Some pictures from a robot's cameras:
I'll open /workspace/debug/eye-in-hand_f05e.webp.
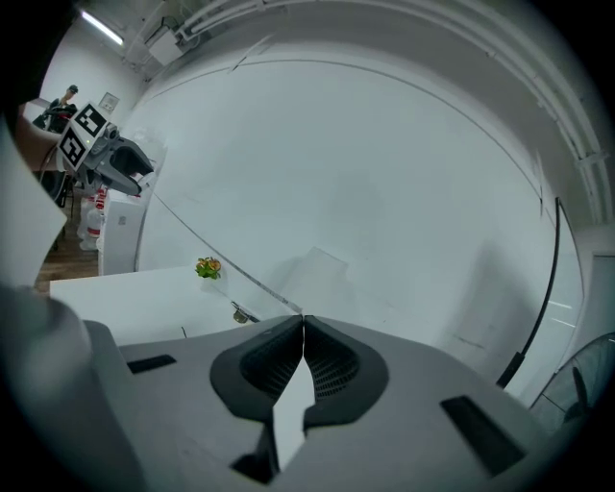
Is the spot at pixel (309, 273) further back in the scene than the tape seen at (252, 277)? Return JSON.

{"result": false}

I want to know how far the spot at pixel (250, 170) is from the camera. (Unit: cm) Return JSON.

{"result_cm": 58.2}

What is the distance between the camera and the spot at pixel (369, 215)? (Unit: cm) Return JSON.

{"result_cm": 48.7}

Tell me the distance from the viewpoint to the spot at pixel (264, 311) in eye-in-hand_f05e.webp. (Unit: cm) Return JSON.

{"result_cm": 54.3}

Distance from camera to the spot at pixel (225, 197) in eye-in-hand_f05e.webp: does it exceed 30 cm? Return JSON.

{"result": true}

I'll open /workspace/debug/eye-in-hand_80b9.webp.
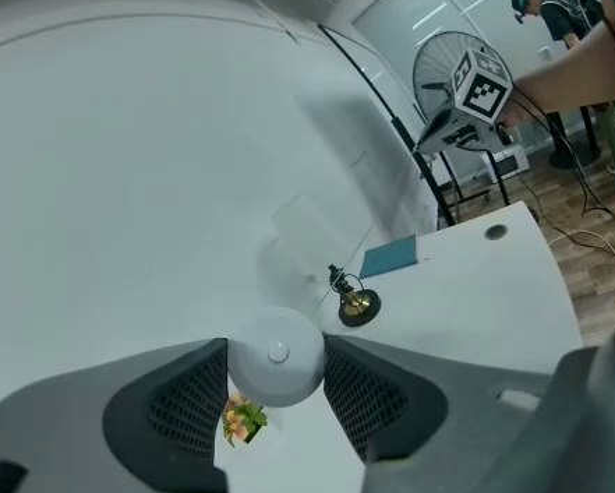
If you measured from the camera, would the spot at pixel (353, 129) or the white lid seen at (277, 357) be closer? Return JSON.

{"result": "white lid seen at (277, 357)"}

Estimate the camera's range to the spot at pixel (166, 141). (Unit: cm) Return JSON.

{"result_cm": 44.7}

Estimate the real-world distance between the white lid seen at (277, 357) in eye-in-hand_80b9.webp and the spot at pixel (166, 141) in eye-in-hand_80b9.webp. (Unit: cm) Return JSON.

{"result_cm": 60.3}

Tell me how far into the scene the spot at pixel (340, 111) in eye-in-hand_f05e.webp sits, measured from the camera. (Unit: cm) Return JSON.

{"result_cm": 52.3}

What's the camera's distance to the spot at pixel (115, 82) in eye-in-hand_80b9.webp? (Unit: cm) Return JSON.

{"result_cm": 35.7}

